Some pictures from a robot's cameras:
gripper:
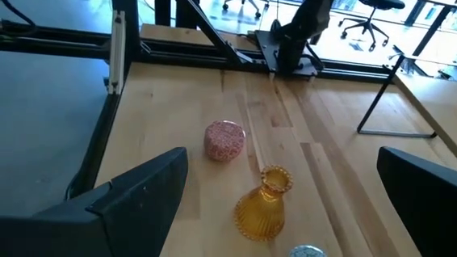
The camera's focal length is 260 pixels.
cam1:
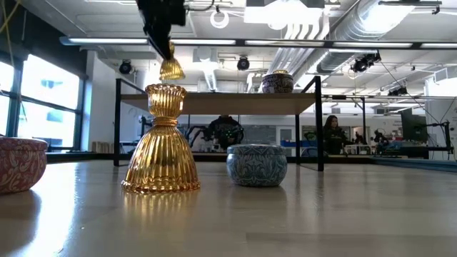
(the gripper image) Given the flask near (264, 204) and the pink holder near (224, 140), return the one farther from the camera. The pink holder
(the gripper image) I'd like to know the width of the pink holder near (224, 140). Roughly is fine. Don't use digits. Six centimetres
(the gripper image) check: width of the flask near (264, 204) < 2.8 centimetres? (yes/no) No
